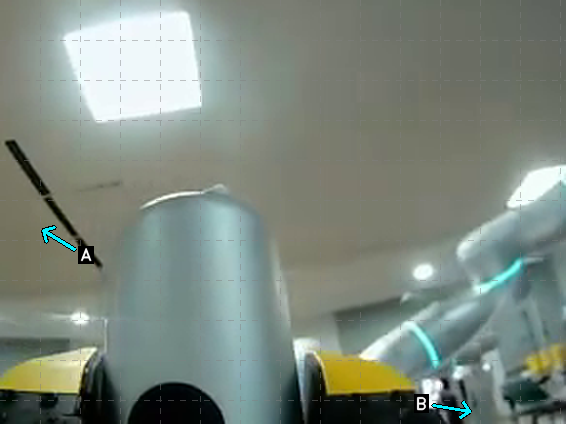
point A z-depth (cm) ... 281
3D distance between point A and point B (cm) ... 316
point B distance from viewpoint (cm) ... 184
